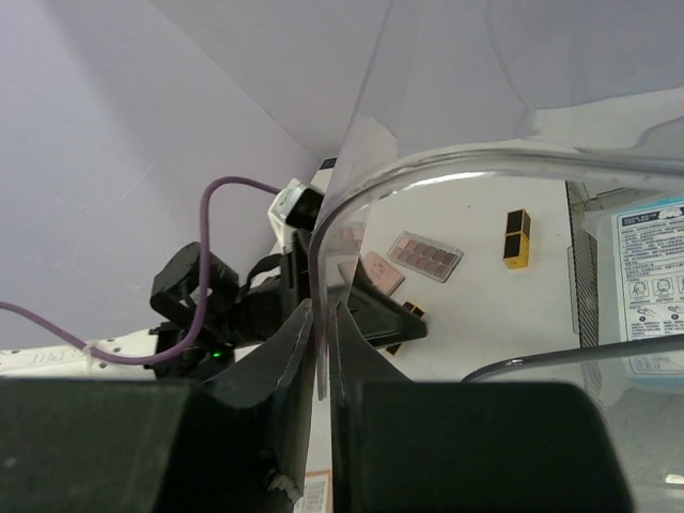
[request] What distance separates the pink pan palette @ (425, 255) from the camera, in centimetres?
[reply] 63 centimetres
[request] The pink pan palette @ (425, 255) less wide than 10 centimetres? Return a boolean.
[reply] True
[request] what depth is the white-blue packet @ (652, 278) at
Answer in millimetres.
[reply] 256 millimetres
